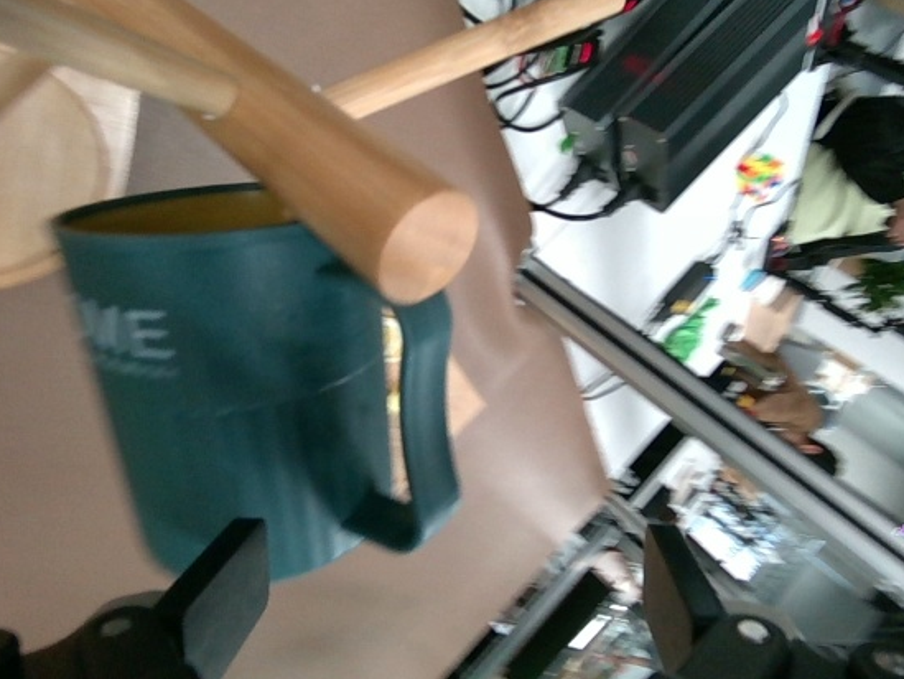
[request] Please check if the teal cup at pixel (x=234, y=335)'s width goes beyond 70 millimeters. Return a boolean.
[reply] True
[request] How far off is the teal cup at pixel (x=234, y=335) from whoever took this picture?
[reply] Depth: 142 millimeters.
